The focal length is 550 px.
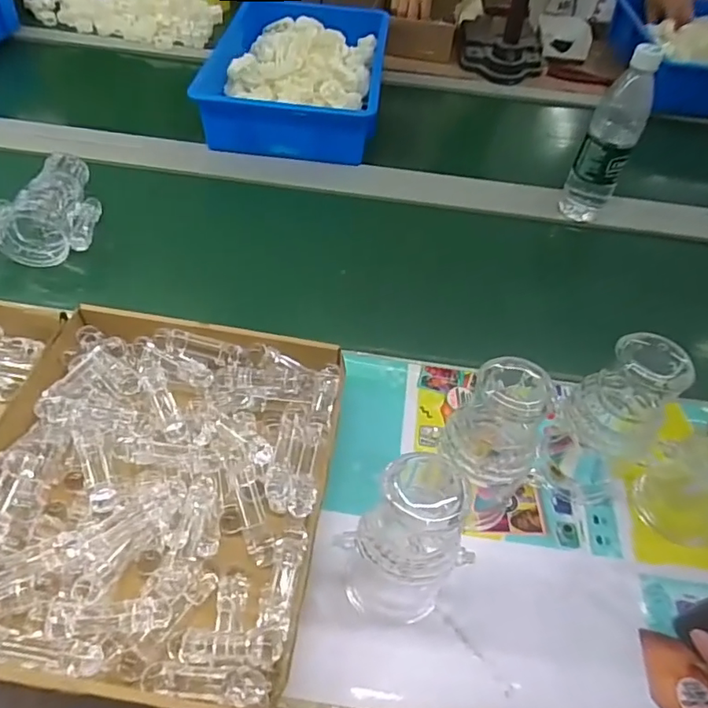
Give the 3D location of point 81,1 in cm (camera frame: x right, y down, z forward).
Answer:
(-57.1, -73.9, 115.1)

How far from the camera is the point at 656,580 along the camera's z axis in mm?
469

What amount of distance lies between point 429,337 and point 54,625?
2.496 ft

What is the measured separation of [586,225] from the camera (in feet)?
2.56

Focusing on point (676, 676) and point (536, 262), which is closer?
point (676, 676)

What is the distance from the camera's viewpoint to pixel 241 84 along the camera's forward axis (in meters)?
0.90

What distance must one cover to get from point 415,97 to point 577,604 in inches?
48.25

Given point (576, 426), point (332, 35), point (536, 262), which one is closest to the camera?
point (576, 426)

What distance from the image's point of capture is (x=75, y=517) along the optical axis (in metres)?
0.47

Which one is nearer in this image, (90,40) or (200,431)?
(200,431)

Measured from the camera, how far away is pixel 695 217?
84.9 centimetres

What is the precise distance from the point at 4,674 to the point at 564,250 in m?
0.79

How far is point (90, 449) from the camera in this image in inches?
19.06

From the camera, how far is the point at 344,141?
815 mm

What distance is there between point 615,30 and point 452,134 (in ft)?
1.29

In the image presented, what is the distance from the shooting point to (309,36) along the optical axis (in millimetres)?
946

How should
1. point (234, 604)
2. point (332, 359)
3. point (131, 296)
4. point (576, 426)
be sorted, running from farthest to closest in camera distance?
point (131, 296), point (332, 359), point (576, 426), point (234, 604)

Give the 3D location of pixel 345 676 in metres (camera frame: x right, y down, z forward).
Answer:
(-0.006, 0.250, 0.426)

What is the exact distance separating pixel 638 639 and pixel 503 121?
112.0 centimetres

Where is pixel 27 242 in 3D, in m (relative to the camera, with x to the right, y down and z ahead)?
(-0.393, -0.134, 0.661)

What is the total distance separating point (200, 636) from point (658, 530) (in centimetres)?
40.3

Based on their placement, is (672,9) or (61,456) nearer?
(61,456)

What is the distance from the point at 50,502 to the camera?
46.5 cm
